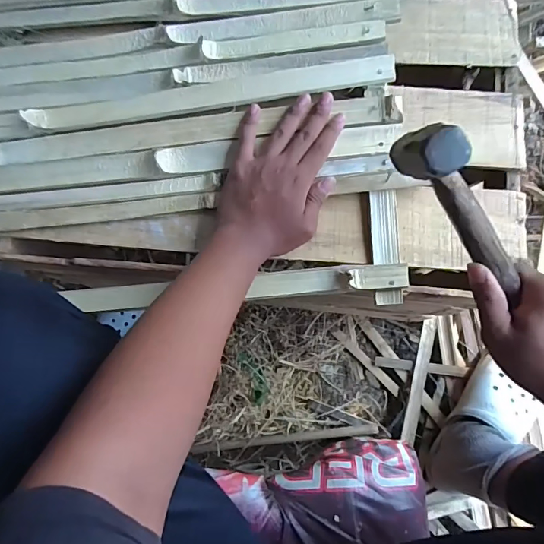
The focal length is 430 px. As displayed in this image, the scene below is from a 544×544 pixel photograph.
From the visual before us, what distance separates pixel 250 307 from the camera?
78.9 cm

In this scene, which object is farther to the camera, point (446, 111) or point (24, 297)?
point (446, 111)

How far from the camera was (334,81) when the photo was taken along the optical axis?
0.464 metres

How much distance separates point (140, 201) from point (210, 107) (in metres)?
0.130

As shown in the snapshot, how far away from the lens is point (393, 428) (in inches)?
29.71

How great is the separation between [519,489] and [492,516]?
219mm

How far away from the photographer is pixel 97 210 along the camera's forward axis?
471 mm

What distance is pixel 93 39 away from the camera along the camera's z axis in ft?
1.619

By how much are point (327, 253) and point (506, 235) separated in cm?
19.3

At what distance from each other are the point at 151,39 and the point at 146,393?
409 millimetres

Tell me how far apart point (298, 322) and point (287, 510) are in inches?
13.27

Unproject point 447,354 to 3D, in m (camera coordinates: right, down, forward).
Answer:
(0.309, 0.145, 0.760)

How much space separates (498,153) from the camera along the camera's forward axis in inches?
18.94

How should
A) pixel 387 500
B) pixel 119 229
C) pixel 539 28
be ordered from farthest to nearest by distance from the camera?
1. pixel 539 28
2. pixel 387 500
3. pixel 119 229

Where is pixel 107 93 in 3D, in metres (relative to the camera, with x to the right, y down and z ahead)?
(-0.188, -0.204, 0.481)

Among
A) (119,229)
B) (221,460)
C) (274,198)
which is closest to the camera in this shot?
(274,198)

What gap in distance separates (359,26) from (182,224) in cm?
29.5

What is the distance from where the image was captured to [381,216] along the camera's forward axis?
462 mm

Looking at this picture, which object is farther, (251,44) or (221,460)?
(221,460)

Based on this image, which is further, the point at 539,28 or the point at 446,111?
the point at 539,28

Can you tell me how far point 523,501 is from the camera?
530 mm

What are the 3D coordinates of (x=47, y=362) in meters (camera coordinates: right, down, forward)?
(-0.188, 0.075, 0.351)

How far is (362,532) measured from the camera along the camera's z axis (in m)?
0.511
